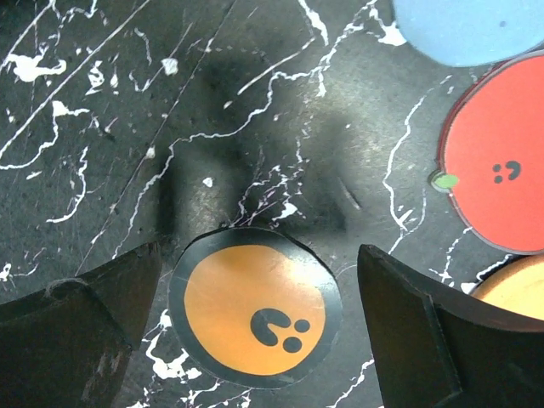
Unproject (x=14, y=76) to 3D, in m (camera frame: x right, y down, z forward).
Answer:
(-0.102, -0.050, 0.146)

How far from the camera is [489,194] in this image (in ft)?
0.53

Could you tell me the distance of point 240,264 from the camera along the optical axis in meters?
0.17

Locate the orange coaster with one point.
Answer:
(254,317)

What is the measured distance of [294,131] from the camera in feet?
0.50

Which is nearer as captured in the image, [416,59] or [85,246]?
[416,59]

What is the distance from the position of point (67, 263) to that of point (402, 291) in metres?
0.15

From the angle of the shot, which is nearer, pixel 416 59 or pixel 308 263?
pixel 416 59

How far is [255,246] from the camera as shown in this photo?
0.553 ft

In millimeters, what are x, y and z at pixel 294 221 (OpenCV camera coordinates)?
(10, 8, 166)

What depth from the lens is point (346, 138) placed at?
15.5 cm

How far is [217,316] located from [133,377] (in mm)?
59

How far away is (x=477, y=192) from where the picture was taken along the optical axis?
0.16m

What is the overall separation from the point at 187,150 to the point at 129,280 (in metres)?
0.06

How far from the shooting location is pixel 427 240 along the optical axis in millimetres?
169

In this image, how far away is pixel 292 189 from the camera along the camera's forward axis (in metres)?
0.16

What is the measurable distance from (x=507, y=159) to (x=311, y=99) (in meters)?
0.09

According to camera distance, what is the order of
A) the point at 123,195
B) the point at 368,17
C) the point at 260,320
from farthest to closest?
1. the point at 260,320
2. the point at 123,195
3. the point at 368,17
